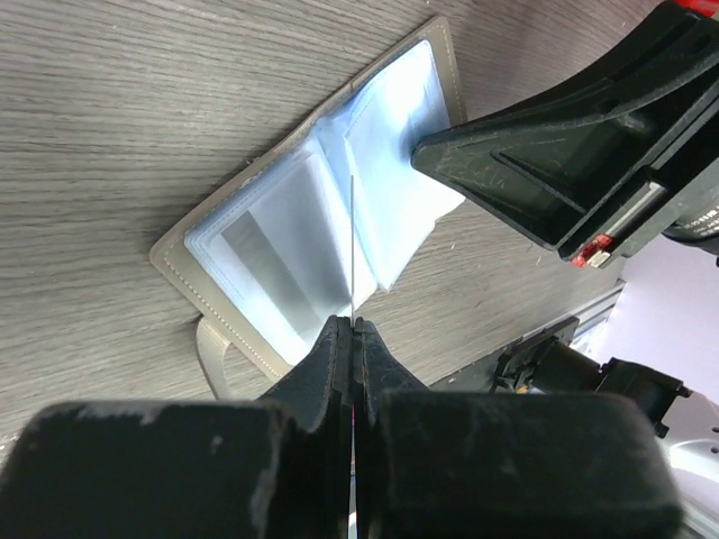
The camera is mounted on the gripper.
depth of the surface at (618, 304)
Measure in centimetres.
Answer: About 72.7 centimetres from the camera.
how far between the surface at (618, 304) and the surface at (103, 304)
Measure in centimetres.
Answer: Estimated: 77.6 centimetres.
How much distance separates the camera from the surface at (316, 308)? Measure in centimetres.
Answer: About 19.8 centimetres from the camera.
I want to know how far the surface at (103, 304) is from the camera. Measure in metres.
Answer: Depth: 0.147 metres.
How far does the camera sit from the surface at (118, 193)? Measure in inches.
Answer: 5.3 inches or so.
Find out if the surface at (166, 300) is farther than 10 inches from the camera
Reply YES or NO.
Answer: NO
